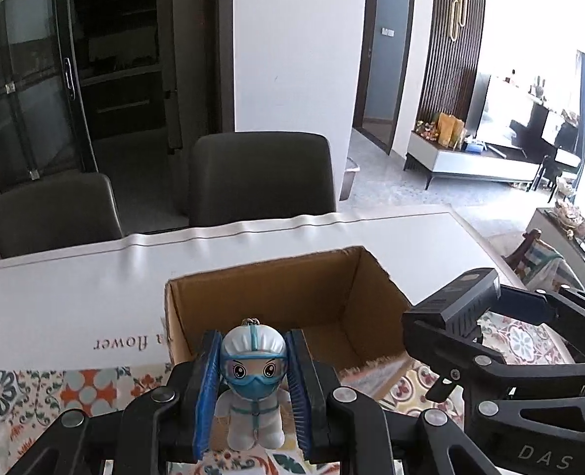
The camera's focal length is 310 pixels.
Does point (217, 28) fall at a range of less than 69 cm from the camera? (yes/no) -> no
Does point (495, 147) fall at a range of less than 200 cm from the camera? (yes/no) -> no
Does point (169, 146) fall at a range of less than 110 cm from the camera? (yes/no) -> no
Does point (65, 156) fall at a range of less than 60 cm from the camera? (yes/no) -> no
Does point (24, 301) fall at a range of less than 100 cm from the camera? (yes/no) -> yes
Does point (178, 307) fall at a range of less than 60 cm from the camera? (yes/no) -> yes
